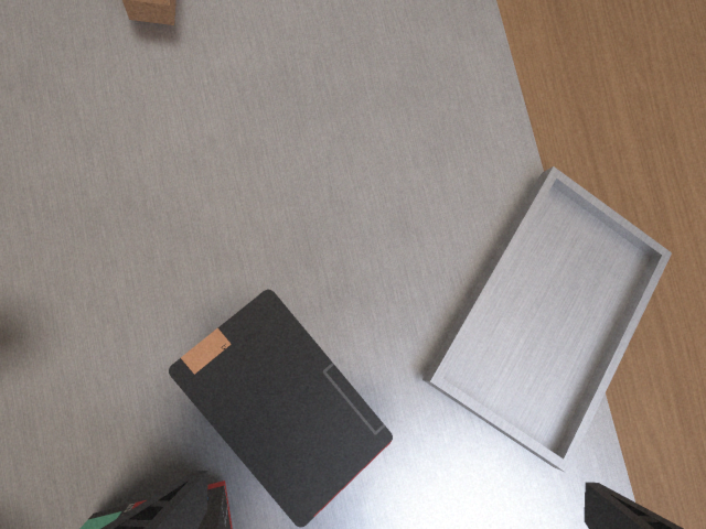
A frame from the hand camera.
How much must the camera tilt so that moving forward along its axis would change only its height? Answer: around 14°
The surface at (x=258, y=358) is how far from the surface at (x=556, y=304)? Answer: around 0.142 m
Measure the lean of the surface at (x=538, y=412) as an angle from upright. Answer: around 90°
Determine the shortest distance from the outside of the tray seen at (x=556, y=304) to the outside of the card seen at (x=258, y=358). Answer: around 0.026 m
